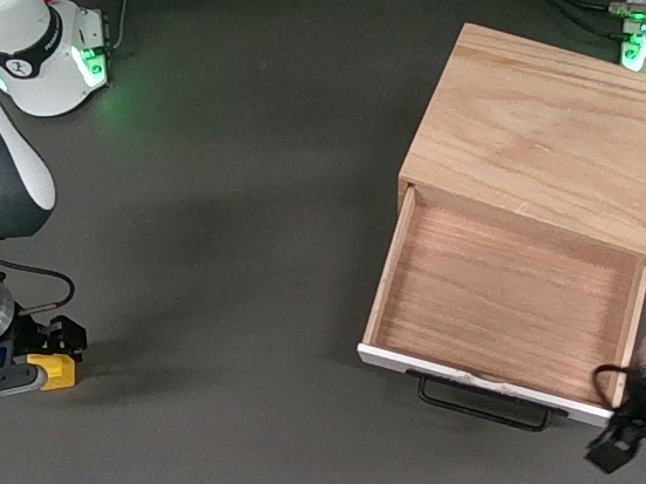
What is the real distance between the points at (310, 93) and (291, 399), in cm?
51.5
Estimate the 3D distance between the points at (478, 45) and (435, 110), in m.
0.118
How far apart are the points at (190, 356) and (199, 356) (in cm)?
1.4
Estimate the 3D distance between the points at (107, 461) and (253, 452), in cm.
20.4
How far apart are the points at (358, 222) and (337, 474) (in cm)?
38.7
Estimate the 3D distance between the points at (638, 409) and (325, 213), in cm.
65.8
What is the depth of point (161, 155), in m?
1.230
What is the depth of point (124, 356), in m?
1.115
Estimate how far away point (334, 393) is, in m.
1.083
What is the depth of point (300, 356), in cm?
110.4
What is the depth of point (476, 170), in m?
0.955
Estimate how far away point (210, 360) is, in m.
1.108
